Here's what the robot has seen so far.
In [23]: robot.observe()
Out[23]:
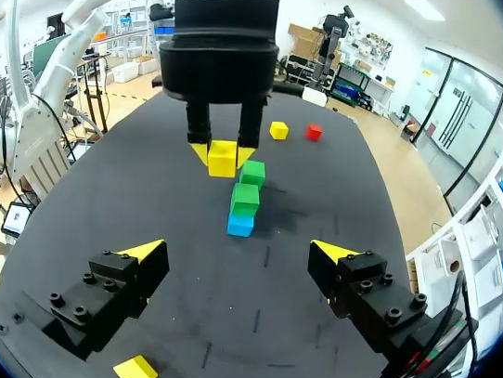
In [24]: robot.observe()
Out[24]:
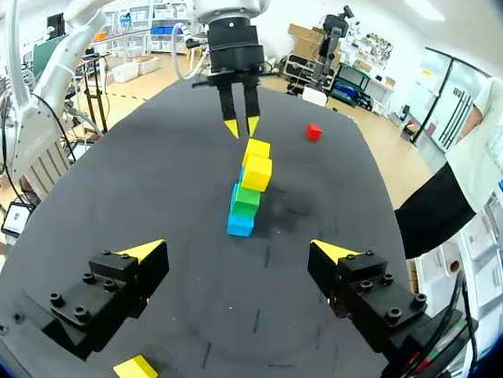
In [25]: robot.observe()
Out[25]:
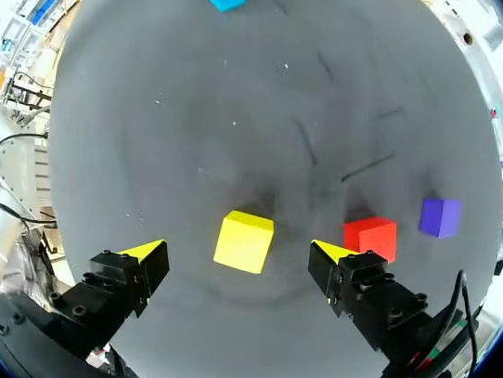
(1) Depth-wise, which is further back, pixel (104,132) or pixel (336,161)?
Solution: Pixel (104,132).
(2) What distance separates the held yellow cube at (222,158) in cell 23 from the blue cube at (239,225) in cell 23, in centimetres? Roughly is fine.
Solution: 9 cm.
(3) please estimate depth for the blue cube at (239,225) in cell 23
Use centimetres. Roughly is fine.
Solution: 25 cm.
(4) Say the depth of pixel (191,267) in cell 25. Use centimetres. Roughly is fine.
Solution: 15 cm.
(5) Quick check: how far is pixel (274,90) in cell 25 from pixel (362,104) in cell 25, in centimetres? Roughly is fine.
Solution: 7 cm.
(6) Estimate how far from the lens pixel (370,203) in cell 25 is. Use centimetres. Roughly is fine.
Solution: 13 cm.
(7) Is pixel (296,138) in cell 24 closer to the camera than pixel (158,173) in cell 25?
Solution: No.
